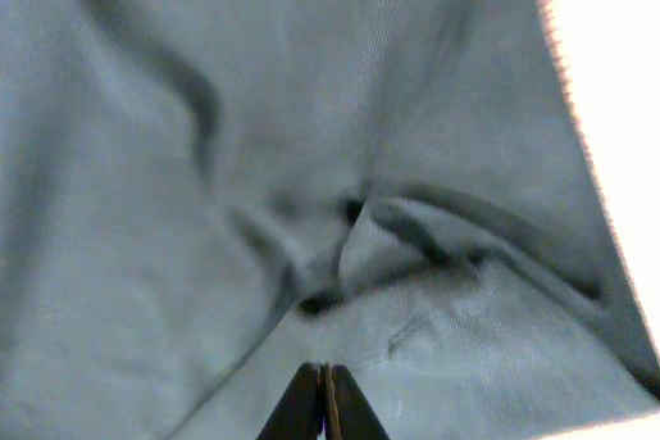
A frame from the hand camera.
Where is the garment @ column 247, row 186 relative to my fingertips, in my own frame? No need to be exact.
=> Left 0.03 m, up 0.02 m, forward 0.09 m.
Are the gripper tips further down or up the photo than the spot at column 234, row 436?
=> Up.
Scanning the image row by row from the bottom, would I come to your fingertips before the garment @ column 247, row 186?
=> Yes.
